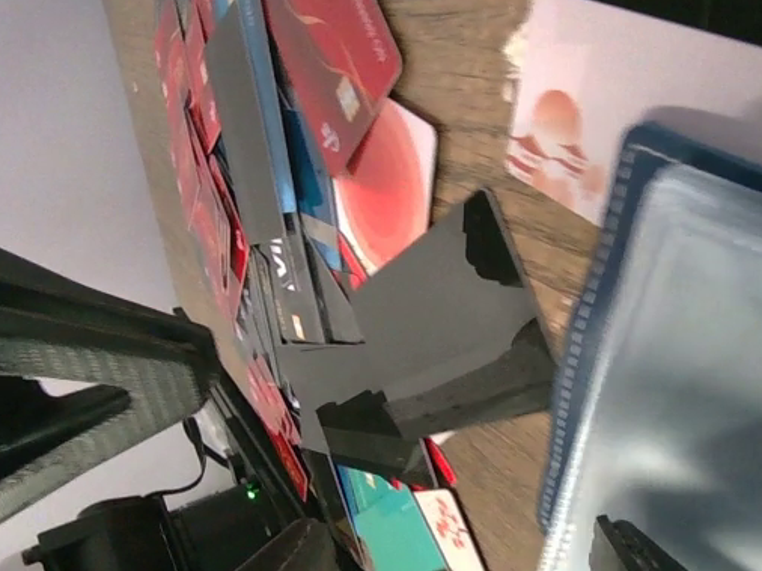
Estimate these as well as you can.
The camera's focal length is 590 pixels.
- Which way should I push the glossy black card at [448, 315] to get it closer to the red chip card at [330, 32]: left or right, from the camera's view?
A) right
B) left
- B)
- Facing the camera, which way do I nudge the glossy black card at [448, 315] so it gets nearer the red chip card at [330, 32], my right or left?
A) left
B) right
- B)
